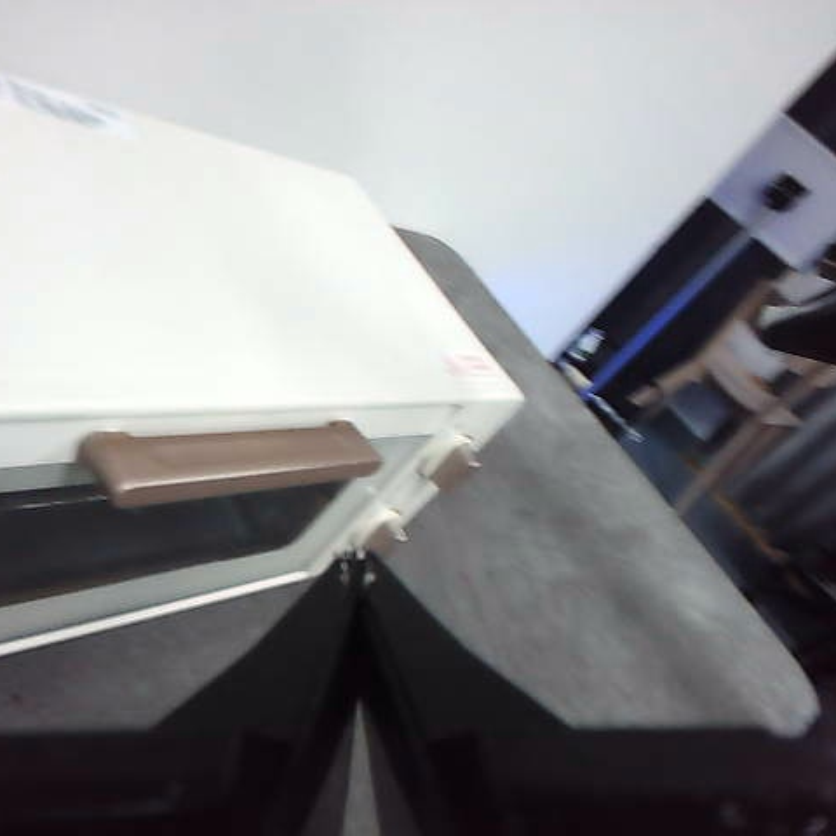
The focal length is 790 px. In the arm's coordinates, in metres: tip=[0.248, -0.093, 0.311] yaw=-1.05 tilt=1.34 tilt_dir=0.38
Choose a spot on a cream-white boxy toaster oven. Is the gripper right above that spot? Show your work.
Cream-white boxy toaster oven: pixel (128, 366)
Where the gripper would land: below the picture
Offset right in the picture ≈ -0.043 m
Offset up in the picture ≈ 0.162 m
Picture right, in the arm's axes = (cos(yaw), sin(yaw)) = (cos(-1.05), sin(-1.05)) = (0.498, -0.867)
Picture up, in the arm's axes = (-sin(yaw), cos(yaw)) = (0.867, 0.498)
Move = offset right · picture right + offset up · picture up = -0.043 · (0.498, -0.867) + 0.162 · (0.867, 0.498) = (0.119, 0.118) m
Target = tip + move = (0.248, -0.093) + (0.119, 0.118) = (0.367, 0.025) m
Distance to move = √(0.119² + 0.118²) = 0.168 m
Lined up (within 0.02 m)? 0.168 ≥ 0.02, so no
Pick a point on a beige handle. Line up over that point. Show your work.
Beige handle: pixel (162, 469)
Where the gripper would land: below the picture
Offset right in the picture ≈ -0.018 m
Offset up in the picture ≈ 0.131 m
Picture right, in the arm's axes = (cos(yaw), sin(yaw)) = (cos(-1.05), sin(-1.05)) = (0.498, -0.867)
Picture up, in the arm's axes = (-sin(yaw), cos(yaw)) = (0.867, 0.498)
Move = offset right · picture right + offset up · picture up = -0.018 · (0.498, -0.867) + 0.131 · (0.867, 0.498) = (0.105, 0.081) m
Target = tip + move = (0.248, -0.093) + (0.105, 0.081) = (0.353, -0.012) m
Distance to move = √(0.105² + 0.081²) = 0.133 m
Already lined up (within 0.02 m)? 0.133 ≥ 0.02, so no
